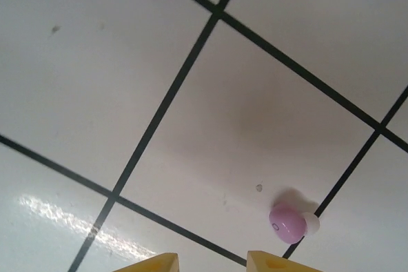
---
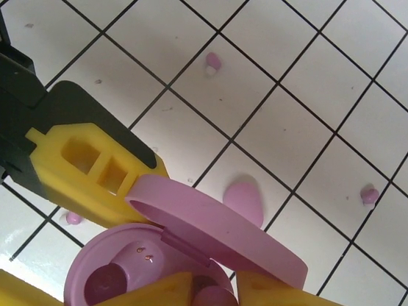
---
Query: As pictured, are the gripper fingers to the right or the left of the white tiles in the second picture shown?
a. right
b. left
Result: b. left
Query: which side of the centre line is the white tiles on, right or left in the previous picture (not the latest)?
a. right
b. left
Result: b. left
